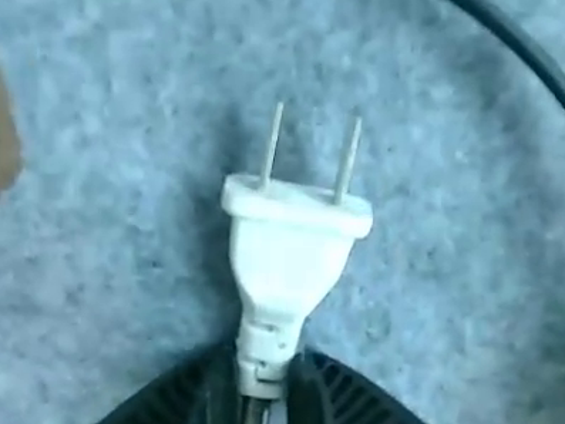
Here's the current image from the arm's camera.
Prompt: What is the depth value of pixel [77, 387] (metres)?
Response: 0.145

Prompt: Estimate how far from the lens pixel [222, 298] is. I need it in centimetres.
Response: 14.0

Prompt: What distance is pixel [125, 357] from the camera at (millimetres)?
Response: 143

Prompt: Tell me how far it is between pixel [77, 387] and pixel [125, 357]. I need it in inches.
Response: 0.5

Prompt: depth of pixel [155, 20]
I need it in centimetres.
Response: 12.9

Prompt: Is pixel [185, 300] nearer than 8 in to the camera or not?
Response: yes

